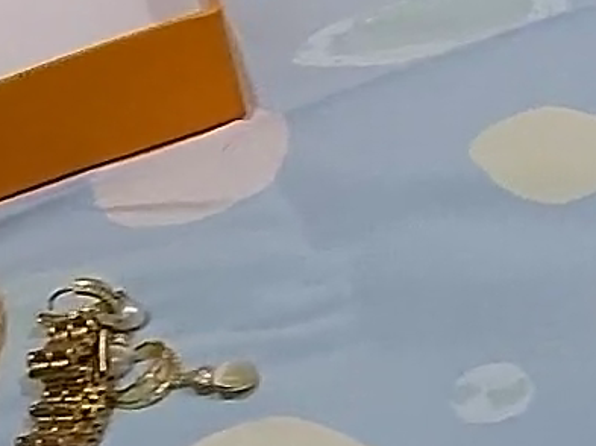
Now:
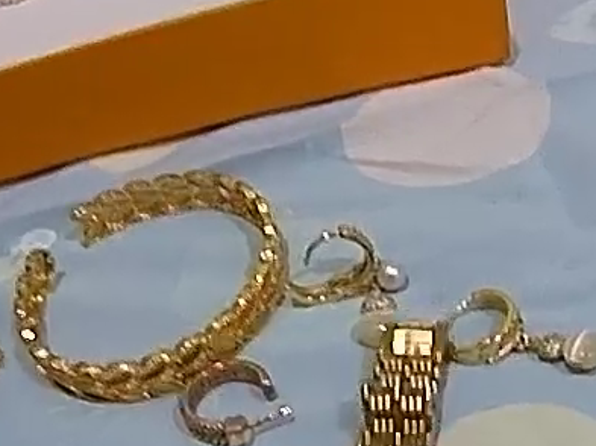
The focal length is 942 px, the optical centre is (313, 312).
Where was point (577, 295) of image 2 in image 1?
[310, 312]
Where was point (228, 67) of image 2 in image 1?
out of view
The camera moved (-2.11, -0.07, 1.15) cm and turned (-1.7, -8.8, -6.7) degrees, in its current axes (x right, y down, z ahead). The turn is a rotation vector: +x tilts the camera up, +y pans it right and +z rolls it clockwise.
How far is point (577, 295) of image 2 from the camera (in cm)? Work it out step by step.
Match in image 1: (310, 312)
Lens distortion: too large to triangulate
Depth ≈ 16.8 cm
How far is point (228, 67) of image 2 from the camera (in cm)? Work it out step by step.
Match in image 1: out of view, so can't triangulate
Depth ≈ 21.7 cm
